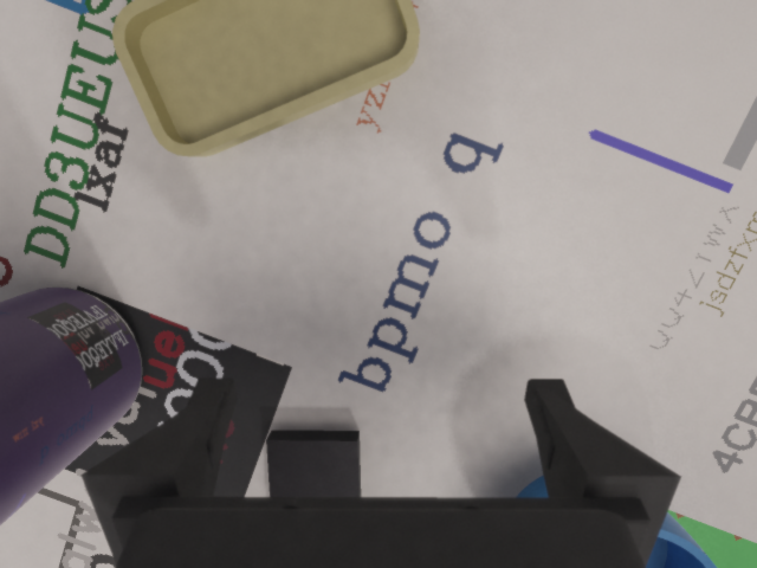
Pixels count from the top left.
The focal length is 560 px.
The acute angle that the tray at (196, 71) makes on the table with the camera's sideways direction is 22°.
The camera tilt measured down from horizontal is 77°.
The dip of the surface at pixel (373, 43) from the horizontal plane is 0°.
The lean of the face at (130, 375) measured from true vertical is 0°.
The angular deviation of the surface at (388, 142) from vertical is 90°.
